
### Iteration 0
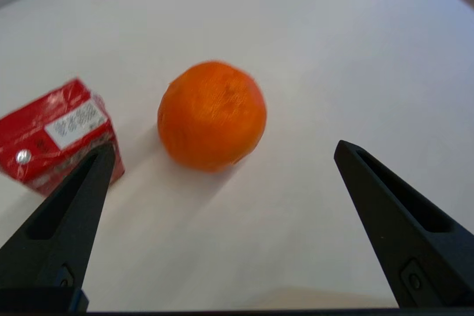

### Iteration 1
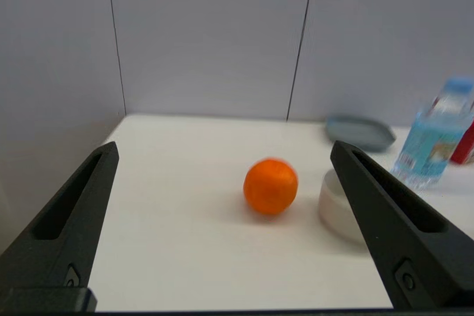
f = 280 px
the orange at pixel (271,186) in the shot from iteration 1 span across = 3 inches
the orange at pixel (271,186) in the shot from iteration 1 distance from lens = 15 inches
